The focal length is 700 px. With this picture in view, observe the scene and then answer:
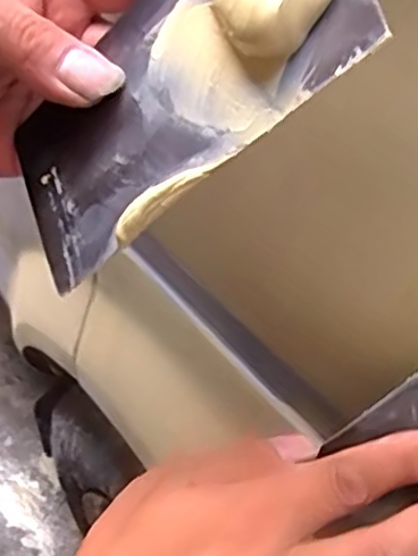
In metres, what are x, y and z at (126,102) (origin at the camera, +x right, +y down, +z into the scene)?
(-0.026, -0.056, 0.229)

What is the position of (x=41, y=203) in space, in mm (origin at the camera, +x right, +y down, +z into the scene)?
(-59, -26, 247)

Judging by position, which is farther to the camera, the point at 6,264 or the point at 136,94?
the point at 6,264

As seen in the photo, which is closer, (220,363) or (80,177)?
(80,177)

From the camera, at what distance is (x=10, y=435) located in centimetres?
139.4

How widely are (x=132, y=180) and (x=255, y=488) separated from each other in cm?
11.7

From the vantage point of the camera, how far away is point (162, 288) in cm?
44.7

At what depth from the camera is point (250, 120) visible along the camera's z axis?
0.647 ft

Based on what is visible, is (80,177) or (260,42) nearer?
(260,42)

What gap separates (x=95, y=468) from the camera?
0.718 meters

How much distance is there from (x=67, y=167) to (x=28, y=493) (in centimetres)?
120.2

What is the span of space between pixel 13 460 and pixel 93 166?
1240 millimetres

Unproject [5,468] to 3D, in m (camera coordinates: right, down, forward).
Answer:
(-0.397, 0.371, 1.343)

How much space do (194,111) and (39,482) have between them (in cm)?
124.9

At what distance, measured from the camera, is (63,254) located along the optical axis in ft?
0.768

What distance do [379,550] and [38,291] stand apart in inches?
18.89

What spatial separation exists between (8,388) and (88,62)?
134.1 cm

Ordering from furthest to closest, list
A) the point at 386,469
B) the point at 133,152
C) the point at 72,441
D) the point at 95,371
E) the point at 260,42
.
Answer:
1. the point at 72,441
2. the point at 95,371
3. the point at 386,469
4. the point at 133,152
5. the point at 260,42

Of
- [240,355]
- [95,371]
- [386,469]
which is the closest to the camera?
[386,469]

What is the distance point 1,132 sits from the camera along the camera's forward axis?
0.871ft

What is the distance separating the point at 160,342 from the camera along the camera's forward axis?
0.472 meters

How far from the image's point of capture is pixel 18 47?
22.7cm

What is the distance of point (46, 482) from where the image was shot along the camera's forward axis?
4.360ft
